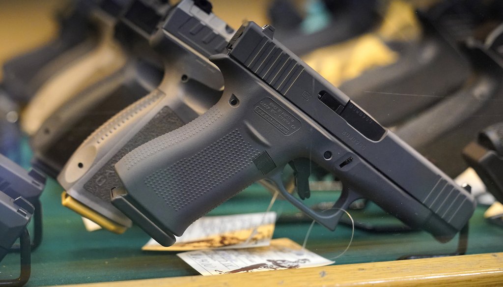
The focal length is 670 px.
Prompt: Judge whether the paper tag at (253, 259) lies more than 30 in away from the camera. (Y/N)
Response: N

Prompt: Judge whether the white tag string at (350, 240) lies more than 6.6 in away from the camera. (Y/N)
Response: Y

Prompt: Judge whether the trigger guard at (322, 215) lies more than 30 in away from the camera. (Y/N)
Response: N

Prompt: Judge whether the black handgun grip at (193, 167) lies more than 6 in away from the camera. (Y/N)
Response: Y

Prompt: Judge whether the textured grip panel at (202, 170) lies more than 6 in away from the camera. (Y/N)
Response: Y

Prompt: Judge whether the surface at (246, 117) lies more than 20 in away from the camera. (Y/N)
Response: N

